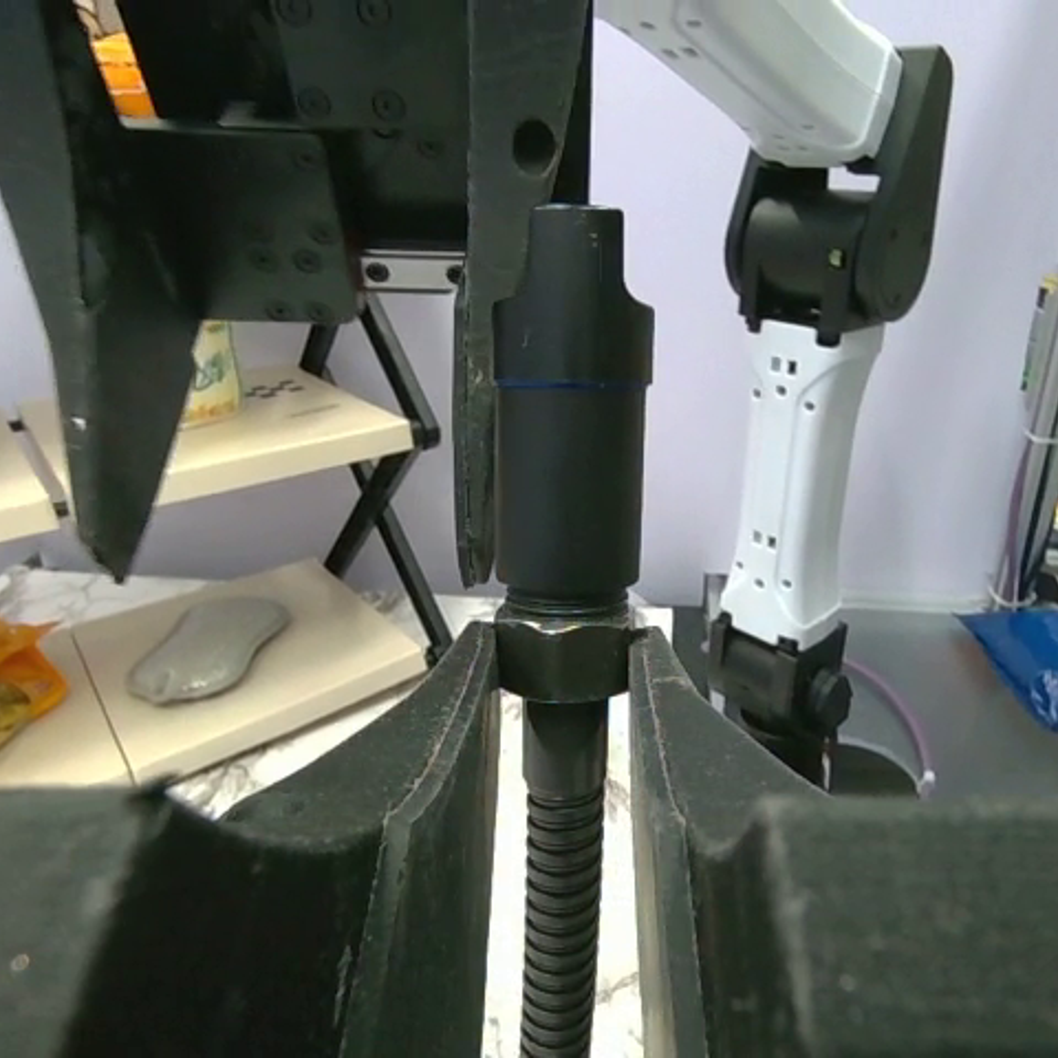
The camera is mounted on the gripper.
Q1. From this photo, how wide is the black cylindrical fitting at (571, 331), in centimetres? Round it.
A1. 2 centimetres.

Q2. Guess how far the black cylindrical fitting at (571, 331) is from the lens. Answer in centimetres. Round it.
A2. 12 centimetres.

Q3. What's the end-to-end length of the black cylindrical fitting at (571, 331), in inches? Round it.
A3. 2 inches.

